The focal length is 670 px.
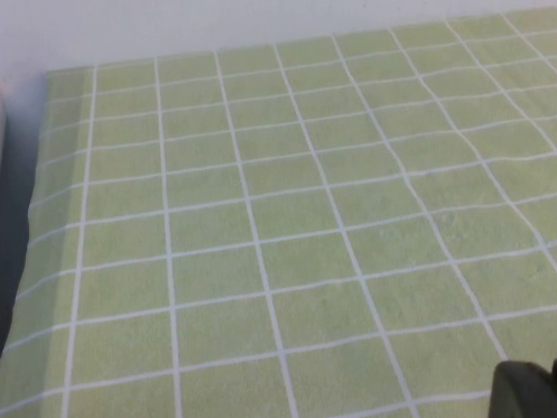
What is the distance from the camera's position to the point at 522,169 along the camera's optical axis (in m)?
0.448

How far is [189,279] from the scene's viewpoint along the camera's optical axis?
1.242 ft

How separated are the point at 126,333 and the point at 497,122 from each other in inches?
12.12

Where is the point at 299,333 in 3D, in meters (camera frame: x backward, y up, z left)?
(-0.341, -0.063, -0.011)

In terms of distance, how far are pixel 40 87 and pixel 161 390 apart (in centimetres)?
38.5

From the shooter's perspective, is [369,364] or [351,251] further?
[351,251]

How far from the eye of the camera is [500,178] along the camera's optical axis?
1.446 feet

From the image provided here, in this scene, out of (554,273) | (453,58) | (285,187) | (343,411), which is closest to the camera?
(343,411)

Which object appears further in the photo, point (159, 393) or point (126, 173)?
point (126, 173)

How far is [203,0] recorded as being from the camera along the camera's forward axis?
59.1cm

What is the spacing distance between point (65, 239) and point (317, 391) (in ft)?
0.629

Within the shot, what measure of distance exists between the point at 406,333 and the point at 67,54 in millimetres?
408

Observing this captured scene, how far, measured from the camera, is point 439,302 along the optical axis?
1.162ft

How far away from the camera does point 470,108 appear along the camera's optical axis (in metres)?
0.515

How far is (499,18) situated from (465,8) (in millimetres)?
32

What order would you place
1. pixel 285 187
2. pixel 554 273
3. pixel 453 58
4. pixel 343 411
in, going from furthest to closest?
pixel 453 58 > pixel 285 187 > pixel 554 273 > pixel 343 411

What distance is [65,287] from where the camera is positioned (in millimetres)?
379

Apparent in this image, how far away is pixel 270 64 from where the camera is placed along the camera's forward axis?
0.591 m

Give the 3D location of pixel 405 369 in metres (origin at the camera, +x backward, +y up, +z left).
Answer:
(-0.320, -0.076, -0.060)

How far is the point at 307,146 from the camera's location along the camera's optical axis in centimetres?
48.5

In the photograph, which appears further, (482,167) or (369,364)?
(482,167)

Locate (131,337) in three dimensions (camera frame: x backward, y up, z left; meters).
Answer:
(-0.344, -0.066, 0.075)

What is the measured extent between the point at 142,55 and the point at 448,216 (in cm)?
33.1
